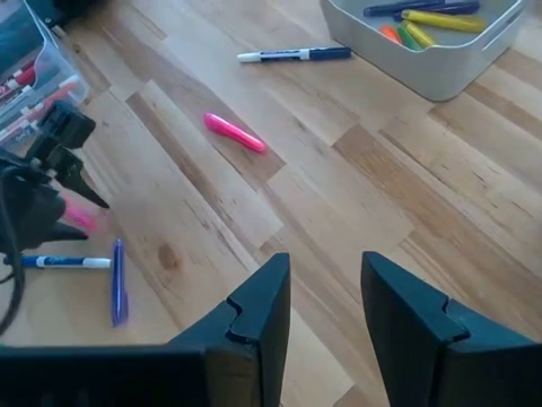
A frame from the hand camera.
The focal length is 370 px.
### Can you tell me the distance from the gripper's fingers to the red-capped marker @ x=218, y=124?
33.1 cm

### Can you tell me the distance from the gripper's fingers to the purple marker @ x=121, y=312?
31.4 cm

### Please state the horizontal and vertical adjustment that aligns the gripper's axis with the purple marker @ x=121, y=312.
left 17.9 cm, down 16.7 cm

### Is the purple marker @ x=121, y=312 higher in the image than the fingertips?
no

